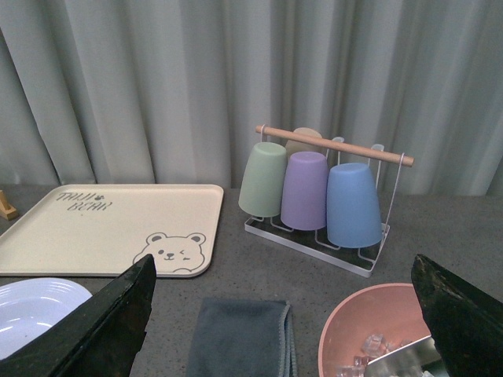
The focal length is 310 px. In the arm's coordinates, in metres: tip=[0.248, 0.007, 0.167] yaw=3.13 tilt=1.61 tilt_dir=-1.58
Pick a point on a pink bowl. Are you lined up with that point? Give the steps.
Pink bowl: at (369, 318)
Where the gripper would land if lowered vertically: below the image
Offset right in the image ≈ 0.113 m
Offset up in the image ≈ 0.158 m
Image right, in the arm's axes = (cos(yaw), sin(yaw)) = (cos(3.13), sin(3.13)) = (-1.000, 0.012)
Image up, in the arm's axes = (-sin(yaw), cos(yaw)) = (-0.012, -1.000)
Move = offset right × image right + offset up × image up = 0.113 × (-1.000, 0.012) + 0.158 × (-0.012, -1.000) = (-0.115, -0.157) m
New position = tip + move = (0.248, 0.007) + (-0.115, -0.157) = (0.133, -0.150) m
Distance to move = √((-0.115)² + (-0.157)²) = 0.195 m
Lined up (within 0.02 m)? 0.195 ≥ 0.02, so no
